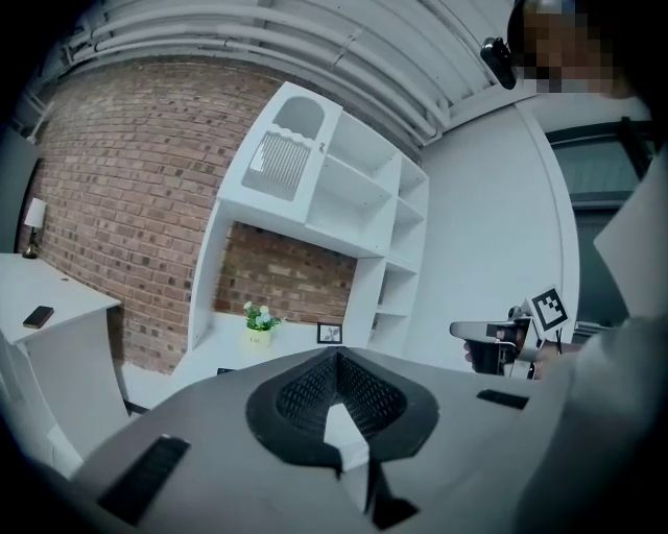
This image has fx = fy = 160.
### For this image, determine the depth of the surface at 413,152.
131.1cm.

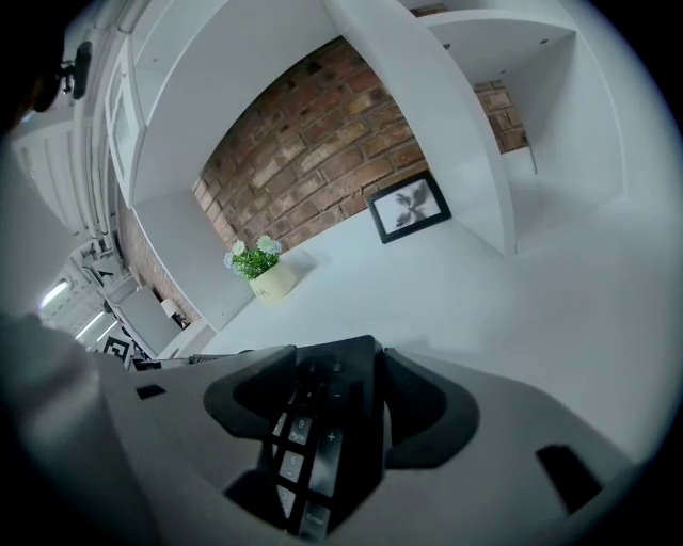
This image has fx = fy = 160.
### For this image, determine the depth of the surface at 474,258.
17.8cm.

